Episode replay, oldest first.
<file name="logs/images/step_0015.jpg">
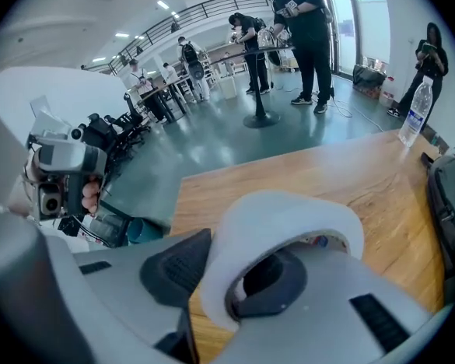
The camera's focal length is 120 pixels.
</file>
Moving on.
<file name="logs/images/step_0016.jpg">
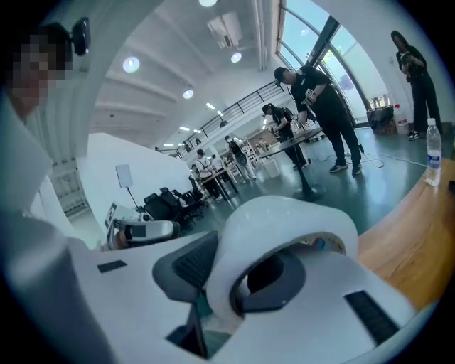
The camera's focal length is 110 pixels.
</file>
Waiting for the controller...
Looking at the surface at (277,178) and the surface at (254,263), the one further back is the surface at (277,178).
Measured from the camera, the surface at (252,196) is two hundred twenty-six centimetres away.
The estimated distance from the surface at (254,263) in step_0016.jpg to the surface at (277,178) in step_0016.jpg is two hundred thirty-nine centimetres.
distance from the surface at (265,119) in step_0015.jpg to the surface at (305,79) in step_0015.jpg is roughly seventy-one centimetres
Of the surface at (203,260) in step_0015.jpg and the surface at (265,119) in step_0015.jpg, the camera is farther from the surface at (265,119) in step_0015.jpg.
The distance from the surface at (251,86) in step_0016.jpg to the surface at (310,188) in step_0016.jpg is four hundred sixty-four centimetres.
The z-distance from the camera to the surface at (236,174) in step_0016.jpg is three hundred sixty-nine centimetres.
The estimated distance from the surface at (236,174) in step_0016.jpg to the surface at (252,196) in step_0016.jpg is one hundred fifty-five centimetres.
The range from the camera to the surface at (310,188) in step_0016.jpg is one hundred nineteen centimetres.
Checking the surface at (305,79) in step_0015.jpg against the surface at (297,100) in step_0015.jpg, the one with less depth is the surface at (305,79) in step_0015.jpg.
